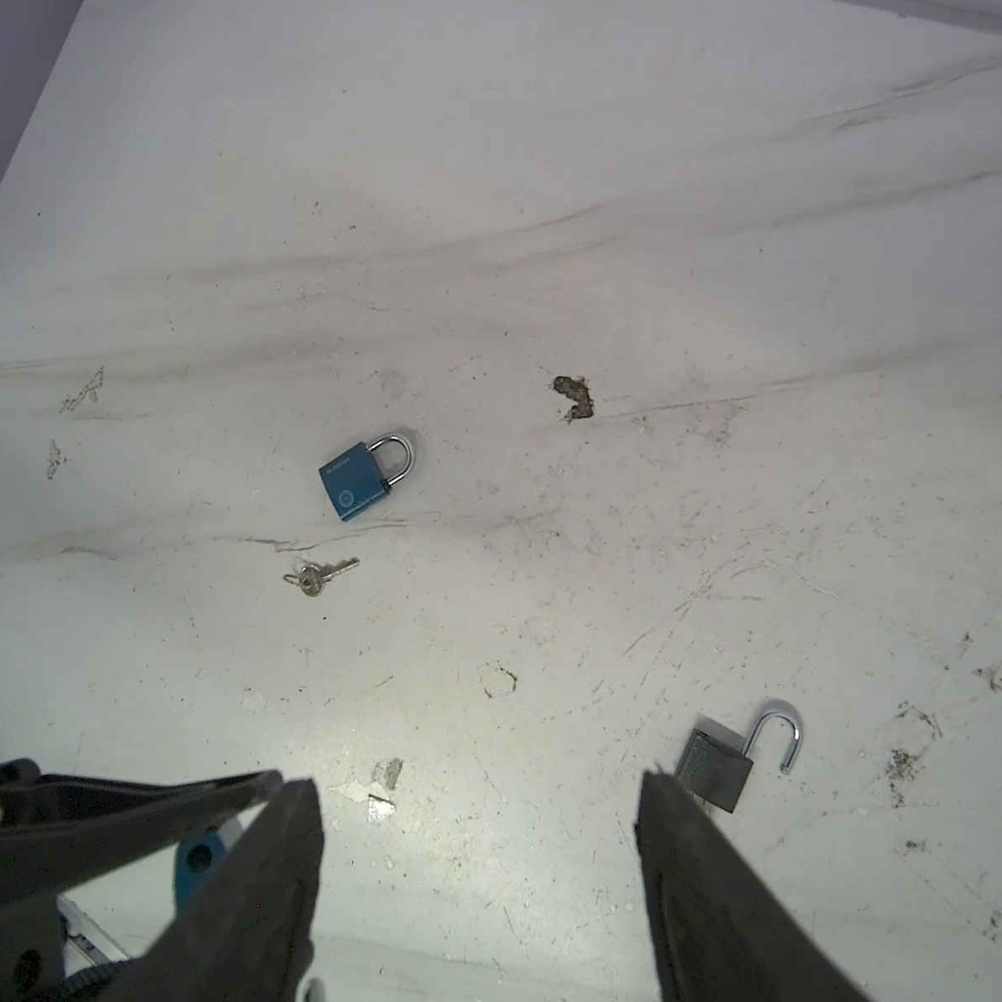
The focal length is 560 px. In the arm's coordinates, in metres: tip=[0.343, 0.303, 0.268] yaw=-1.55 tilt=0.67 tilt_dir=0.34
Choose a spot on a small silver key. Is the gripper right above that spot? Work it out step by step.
Small silver key: at (313, 575)
Spot straight below the gripper: (570, 648)
Gap right in the image ≈ -0.167 m
Gap up in the image ≈ 0.042 m
Image right, in the arm's axes = (cos(yaw), sin(yaw)) = (cos(-1.55), sin(-1.55)) = (0.021, -1.000)
Image up, in the arm's axes = (-sin(yaw), cos(yaw)) = (1.000, 0.021)
Move = gap right * image right + gap up * image up = -0.167 * (0.021, -1.000) + 0.042 * (1.000, 0.021) = (0.038, 0.168) m
Goal = tip + move = (0.343, 0.303) + (0.038, 0.168) = (0.381, 0.471) m
Distance to move = sqrt(0.038^2 + 0.168^2) = 0.172 m
Lined up (within 0.02 m)? 0.172 >= 0.02, so no
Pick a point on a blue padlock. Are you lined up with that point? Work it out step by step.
Blue padlock: at (358, 485)
Spot straight below the gripper: (570, 648)
Gap right in the image ≈ -0.129 m
Gap up in the image ≈ 0.095 m
Image right, in the arm's axes = (cos(yaw), sin(yaw)) = (cos(-1.55), sin(-1.55)) = (0.021, -1.000)
Image up, in the arm's axes = (-sin(yaw), cos(yaw)) = (1.000, 0.021)
Move = gap right * image right + gap up * image up = -0.129 * (0.021, -1.000) + 0.095 * (1.000, 0.021) = (0.092, 0.131) m
Goal = tip + move = (0.343, 0.303) + (0.092, 0.131) = (0.435, 0.434) m
Distance to move = sqrt(0.092^2 + 0.131^2) = 0.160 m
Lined up (within 0.02 m)? 0.160 >= 0.02, so no
